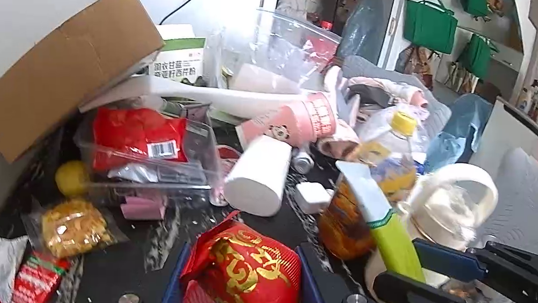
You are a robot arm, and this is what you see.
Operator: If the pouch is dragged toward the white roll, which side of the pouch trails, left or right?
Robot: Right.
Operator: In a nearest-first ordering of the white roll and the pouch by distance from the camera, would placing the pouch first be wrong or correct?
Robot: Correct.
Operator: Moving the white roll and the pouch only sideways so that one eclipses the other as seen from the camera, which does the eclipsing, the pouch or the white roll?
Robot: The pouch.
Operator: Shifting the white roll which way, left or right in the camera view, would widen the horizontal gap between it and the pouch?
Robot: Left.
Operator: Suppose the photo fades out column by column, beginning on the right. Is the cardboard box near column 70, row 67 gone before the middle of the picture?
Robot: No.
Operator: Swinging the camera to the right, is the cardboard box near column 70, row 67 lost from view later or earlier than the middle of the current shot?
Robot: Earlier.
